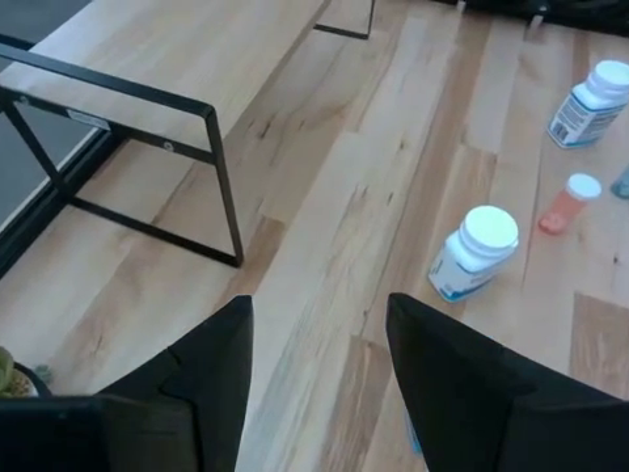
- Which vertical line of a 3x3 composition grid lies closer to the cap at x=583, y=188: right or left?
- Right.
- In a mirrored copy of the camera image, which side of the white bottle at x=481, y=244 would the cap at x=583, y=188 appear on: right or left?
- Left.
